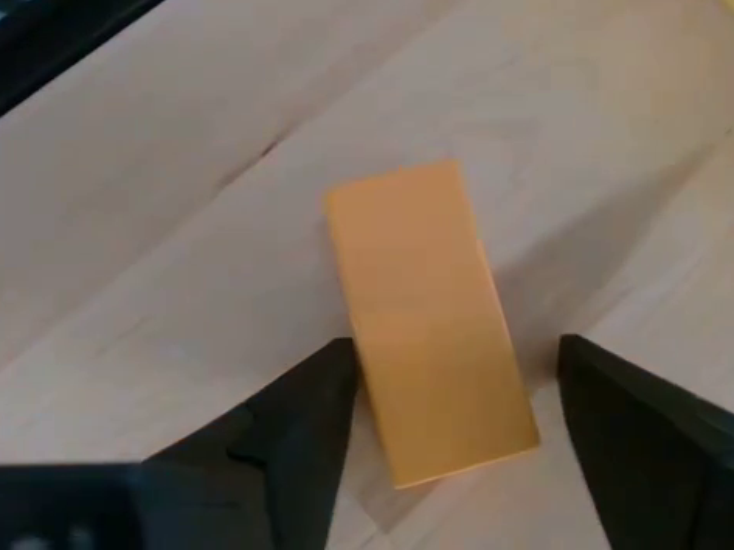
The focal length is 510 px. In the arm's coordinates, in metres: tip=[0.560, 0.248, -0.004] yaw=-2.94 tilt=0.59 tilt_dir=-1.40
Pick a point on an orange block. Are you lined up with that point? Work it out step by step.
Orange block: at (427, 316)
Going straight down, the gripper lands at: (459, 356)
Offset right in the image ≈ -0.007 m
Offset up in the image ≈ 0.007 m
Image right, in the arm's axes = (cos(yaw), sin(yaw)) = (cos(-2.94), sin(-2.94)) = (-0.980, -0.200)
Image up, in the arm's axes = (-sin(yaw), cos(yaw)) = (0.200, -0.980)
Move = offset right * image right + offset up * image up = -0.007 * (-0.980, -0.200) + 0.007 * (0.200, -0.980) = (0.008, -0.005) m
New position = tip + move = (0.560, 0.248) + (0.008, -0.005) = (0.568, 0.243) m
Distance to move = sqrt(0.008^2 + (-0.005)^2) = 0.009 m
Lined up (within 0.02 m)? 0.009 < 0.02, so yes
